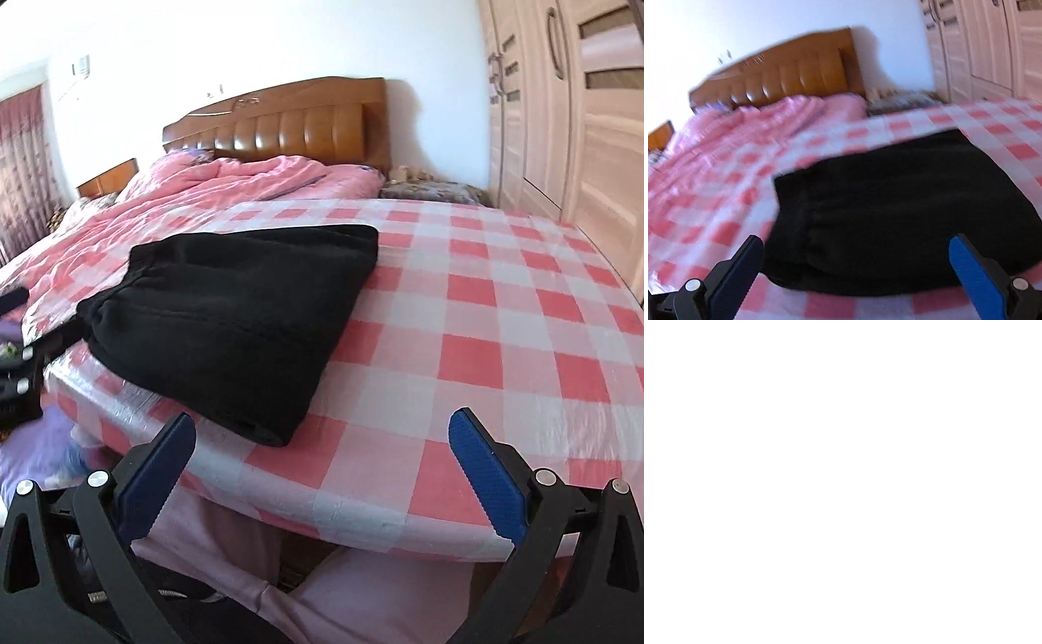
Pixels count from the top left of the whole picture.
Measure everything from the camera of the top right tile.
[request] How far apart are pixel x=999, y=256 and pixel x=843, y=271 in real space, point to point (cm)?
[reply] 13.3
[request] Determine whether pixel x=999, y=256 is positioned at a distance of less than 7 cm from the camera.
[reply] no
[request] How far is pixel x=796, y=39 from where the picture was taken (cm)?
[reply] 166.8
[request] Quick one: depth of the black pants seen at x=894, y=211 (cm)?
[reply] 20.5
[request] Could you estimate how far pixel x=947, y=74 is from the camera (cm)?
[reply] 137.6
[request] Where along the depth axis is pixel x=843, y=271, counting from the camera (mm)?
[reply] 171
